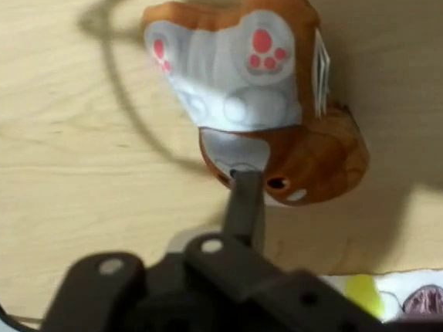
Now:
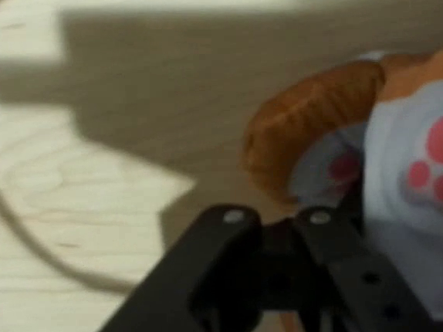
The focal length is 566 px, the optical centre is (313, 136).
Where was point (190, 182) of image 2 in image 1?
hidden
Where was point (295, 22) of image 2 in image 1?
hidden
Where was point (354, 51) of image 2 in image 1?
hidden
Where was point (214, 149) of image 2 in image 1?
hidden
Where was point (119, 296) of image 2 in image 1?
[154, 177]
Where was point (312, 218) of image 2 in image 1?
on the gripper
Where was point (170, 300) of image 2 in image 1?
on the gripper
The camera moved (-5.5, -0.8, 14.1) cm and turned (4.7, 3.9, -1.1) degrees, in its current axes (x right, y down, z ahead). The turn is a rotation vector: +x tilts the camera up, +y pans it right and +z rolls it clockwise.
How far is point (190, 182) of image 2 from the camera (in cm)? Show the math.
Match in image 1: hidden, so can't triangulate
Estimated depth ≈ 19.4 cm
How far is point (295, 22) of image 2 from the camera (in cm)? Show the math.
Match in image 1: hidden, so can't triangulate
Estimated depth ≈ 16.5 cm
